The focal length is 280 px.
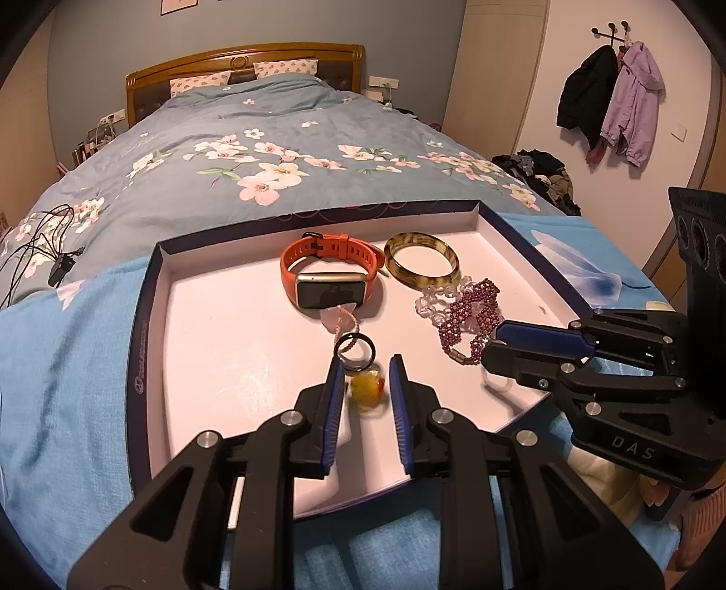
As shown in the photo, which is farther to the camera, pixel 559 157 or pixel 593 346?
pixel 559 157

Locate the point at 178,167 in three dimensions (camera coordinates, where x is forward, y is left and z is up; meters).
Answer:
(0.403, 0.355, 0.239)

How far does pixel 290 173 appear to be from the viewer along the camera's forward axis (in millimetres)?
453

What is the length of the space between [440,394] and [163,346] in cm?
17.1

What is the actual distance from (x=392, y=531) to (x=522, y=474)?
78mm

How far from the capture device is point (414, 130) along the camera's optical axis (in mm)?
956

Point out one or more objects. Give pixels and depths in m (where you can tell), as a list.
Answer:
- shallow cardboard tray (150, 289): 0.141 m
- orange rubber watch (330, 271)
- bed (272, 145): 0.613 m
- black ring (355, 349)
- smooth mottled bangle (421, 261)
- rounded yellow bead charm (367, 389): 0.132 m

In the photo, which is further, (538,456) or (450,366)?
(450,366)

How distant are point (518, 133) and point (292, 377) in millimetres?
2096

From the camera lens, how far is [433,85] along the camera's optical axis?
1.91 m

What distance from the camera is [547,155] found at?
4.128ft

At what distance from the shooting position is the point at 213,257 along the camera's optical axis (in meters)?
0.19

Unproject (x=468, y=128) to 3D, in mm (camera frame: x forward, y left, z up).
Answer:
(1927, -863, 1377)

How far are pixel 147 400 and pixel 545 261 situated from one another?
298 mm

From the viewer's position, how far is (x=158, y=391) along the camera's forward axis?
11.5 cm

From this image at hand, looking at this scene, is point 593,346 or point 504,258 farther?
point 504,258

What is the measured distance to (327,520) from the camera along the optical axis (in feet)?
0.31

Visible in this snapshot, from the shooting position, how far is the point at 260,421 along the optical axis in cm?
12.3
